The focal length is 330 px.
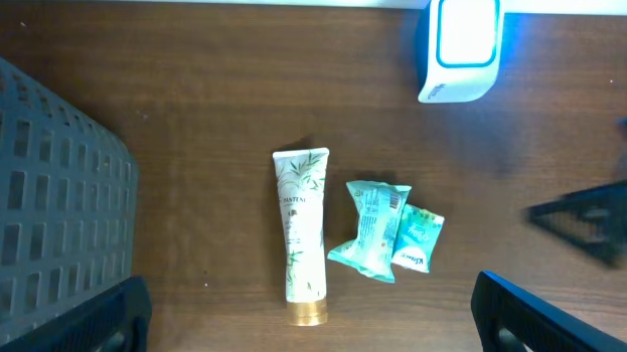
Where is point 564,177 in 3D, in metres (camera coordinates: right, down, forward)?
(0.346, 0.002, 0.446)

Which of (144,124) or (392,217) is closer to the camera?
(392,217)

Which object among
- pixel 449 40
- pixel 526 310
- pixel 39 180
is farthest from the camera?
pixel 449 40

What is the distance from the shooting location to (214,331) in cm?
41.3

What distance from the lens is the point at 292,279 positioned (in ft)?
1.245

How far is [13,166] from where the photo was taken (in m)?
0.221

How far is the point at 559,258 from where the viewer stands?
0.432 metres

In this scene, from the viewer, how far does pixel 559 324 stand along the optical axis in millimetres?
64

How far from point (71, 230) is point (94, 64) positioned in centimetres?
27.9

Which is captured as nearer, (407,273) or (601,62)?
(407,273)

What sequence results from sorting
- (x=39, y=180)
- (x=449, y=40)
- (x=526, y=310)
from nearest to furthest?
(x=526, y=310), (x=39, y=180), (x=449, y=40)

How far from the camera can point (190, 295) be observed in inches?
16.46

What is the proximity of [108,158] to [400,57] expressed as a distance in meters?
0.392

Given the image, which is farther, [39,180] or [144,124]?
[144,124]

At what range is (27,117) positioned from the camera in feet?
0.764

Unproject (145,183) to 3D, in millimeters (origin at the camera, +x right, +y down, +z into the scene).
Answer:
(-224, 10, 435)

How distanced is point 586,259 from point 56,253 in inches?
23.76

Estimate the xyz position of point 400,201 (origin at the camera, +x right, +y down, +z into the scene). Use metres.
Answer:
(0.106, 0.031, 0.401)

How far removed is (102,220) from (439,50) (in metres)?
0.427

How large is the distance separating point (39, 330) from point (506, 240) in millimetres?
488

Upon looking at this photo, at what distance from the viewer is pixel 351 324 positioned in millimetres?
417

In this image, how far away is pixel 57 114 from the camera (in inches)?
10.56

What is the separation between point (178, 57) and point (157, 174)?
0.167 metres
